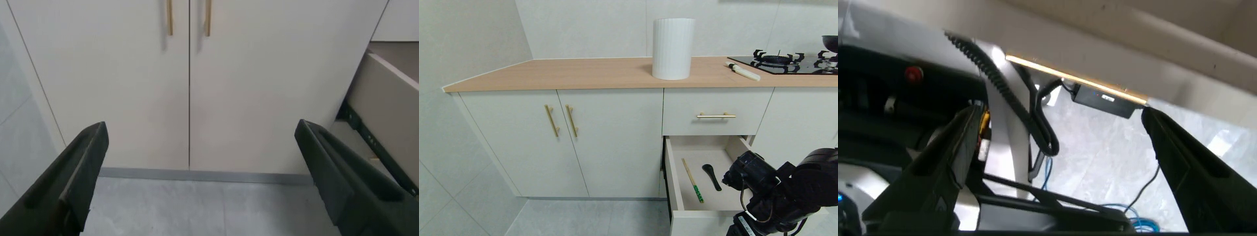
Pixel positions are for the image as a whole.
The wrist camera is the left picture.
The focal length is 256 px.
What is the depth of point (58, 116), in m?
0.750
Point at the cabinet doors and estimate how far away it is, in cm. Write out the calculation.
Location: (185, 75)
Edge pixels: (42, 83), (188, 83)
Size in the image = 188 − 42 = 146 px
Real size ≈ 39.0 cm
Depth = focal length × real size ÷ size in the image = 256 × 39.0 ÷ 146 = 68.4 cm
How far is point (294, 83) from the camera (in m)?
0.653
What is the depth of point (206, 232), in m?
0.842
